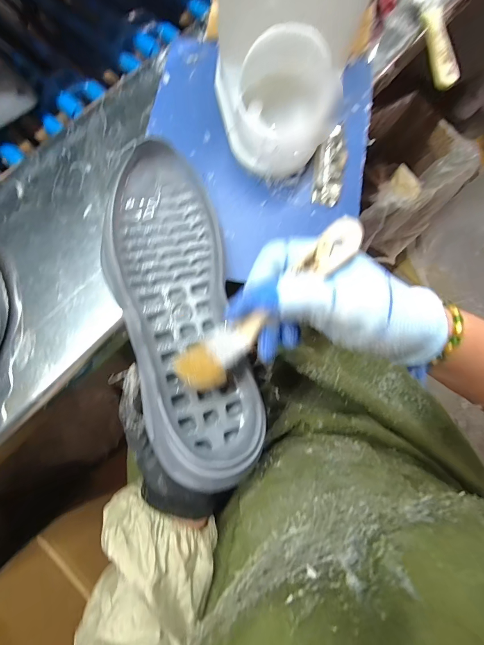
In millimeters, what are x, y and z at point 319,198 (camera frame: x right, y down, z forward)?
(87, -145, 341)

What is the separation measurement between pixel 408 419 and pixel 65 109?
593 millimetres

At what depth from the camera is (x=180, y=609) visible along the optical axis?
0.835 feet

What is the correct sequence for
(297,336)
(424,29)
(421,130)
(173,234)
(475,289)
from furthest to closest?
1. (475,289)
2. (421,130)
3. (424,29)
4. (173,234)
5. (297,336)

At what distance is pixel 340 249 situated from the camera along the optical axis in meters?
0.18

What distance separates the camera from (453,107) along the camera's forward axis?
1164 mm

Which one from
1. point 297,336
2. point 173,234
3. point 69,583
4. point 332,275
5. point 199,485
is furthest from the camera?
point 69,583

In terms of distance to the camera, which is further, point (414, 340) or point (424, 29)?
point (424, 29)

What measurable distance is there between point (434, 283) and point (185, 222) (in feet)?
3.43

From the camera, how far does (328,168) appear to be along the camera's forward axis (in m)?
0.34

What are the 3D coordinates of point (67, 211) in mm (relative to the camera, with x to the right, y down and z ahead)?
(-200, -128, 322)

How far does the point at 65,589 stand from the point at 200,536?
0.35 meters

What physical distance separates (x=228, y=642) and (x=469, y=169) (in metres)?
1.01

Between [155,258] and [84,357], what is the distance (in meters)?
0.13

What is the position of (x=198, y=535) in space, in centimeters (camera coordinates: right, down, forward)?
(-3.9, 18.0, 27.0)

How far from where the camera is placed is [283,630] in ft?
0.50

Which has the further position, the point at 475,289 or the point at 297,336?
the point at 475,289

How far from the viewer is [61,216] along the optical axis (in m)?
0.32

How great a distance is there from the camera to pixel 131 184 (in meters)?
0.28

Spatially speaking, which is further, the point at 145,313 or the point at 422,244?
the point at 422,244

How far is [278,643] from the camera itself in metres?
0.15

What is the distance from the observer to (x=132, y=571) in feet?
0.78

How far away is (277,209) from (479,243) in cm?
87.6
